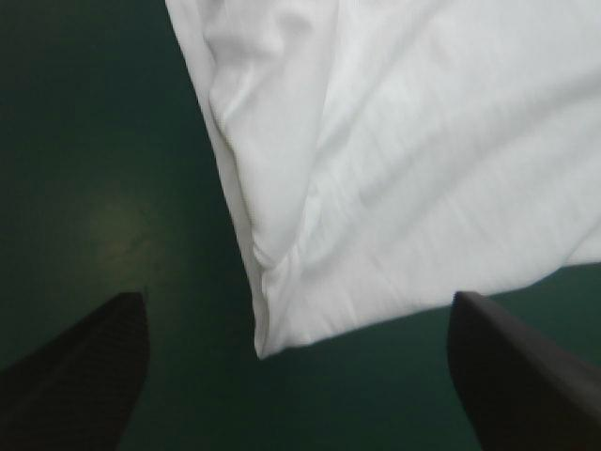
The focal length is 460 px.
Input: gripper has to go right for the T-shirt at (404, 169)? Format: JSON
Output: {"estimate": true}
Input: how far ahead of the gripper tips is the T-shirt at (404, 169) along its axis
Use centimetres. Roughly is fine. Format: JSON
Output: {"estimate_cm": 11}
